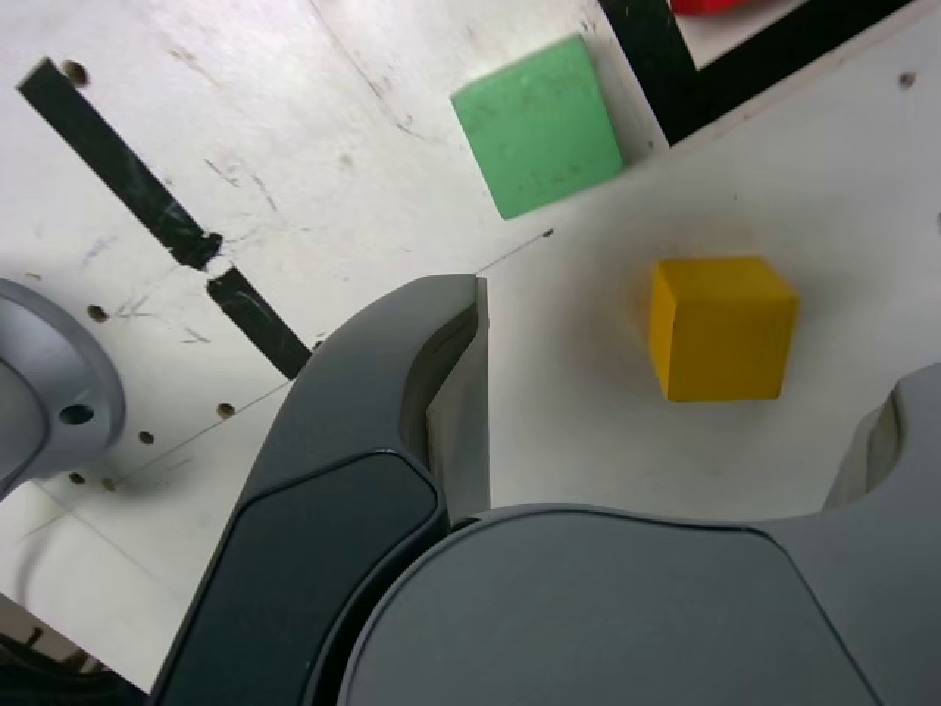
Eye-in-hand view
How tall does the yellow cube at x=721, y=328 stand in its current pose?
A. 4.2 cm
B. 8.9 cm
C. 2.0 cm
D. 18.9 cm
A
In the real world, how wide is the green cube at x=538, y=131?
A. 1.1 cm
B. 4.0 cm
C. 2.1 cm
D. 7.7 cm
B
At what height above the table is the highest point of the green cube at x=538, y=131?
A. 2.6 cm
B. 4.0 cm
B
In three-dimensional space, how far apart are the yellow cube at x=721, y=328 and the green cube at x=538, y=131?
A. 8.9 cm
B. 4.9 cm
A
